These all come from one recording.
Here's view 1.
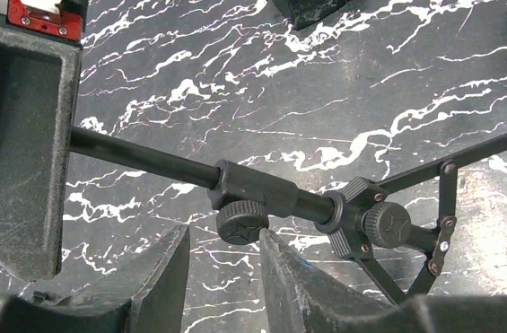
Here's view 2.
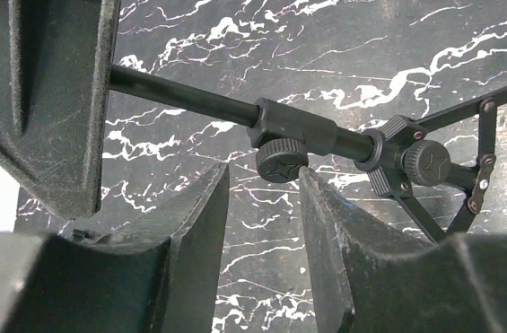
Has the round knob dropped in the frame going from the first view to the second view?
No
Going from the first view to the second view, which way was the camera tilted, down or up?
Down
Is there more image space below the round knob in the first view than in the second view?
No
